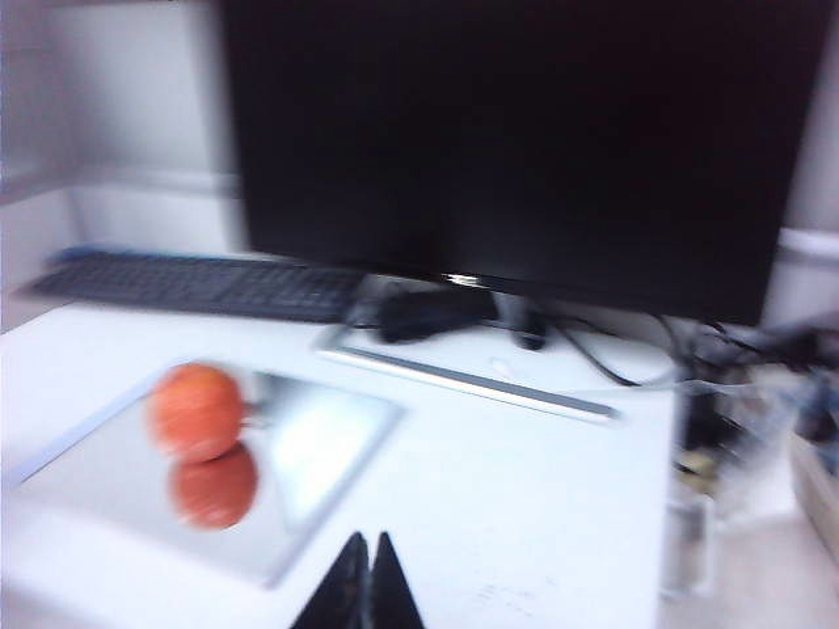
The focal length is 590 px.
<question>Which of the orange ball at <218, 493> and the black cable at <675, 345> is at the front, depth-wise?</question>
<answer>orange ball</answer>
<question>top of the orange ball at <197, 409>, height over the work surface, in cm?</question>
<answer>7.3</answer>
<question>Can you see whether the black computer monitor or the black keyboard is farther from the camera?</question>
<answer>black keyboard</answer>
